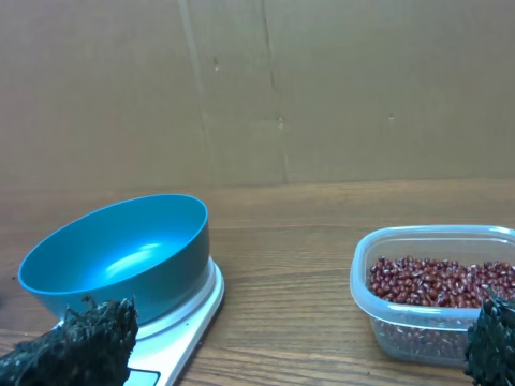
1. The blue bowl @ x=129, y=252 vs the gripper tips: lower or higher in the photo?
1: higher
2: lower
1
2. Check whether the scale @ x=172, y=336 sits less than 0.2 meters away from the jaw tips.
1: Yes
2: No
2
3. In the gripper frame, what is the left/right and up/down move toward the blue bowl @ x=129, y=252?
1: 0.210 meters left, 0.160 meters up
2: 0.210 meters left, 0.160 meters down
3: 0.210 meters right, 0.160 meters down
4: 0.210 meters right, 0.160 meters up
2
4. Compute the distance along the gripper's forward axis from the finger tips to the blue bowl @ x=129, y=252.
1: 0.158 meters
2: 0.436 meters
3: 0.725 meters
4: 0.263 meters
4
